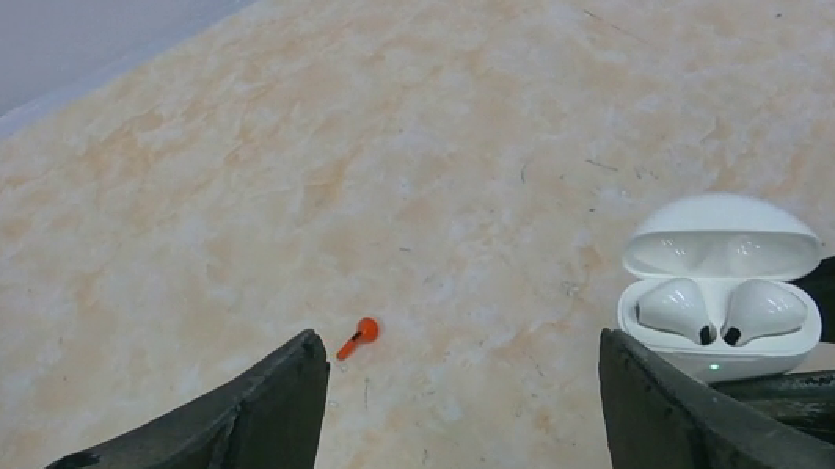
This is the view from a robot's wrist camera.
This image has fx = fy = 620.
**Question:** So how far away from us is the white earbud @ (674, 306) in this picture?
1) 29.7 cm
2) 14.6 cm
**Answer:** 2

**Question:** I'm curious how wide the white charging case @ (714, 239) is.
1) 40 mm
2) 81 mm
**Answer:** 1

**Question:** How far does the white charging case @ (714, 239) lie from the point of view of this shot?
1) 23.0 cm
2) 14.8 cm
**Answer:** 2

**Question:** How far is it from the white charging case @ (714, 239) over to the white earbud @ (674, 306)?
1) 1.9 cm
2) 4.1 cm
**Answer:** 1

